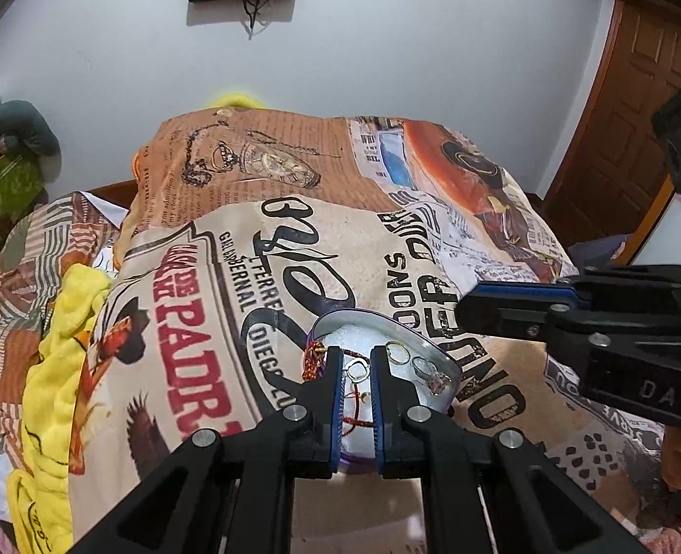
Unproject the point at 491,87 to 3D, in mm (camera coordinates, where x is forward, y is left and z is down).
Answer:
(1204, -789, -1026)

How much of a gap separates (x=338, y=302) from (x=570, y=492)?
0.662ft

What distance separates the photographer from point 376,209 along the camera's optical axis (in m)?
0.38

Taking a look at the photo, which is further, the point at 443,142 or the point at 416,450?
the point at 443,142

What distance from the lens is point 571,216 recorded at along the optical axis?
5.151 feet

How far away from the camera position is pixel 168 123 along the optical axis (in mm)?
456

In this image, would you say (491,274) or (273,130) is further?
(273,130)

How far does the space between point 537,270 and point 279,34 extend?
1.19 m

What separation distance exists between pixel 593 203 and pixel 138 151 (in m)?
2.23

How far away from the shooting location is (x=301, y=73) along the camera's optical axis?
101.3cm

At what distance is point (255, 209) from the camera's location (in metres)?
0.33

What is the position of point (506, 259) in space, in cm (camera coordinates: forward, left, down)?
(37.4, -23.3, -2.6)

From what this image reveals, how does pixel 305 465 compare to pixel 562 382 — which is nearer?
pixel 305 465

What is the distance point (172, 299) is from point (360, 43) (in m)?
1.27

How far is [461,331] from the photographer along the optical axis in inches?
9.57

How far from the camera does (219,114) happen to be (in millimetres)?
485

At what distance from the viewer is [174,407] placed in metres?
0.14
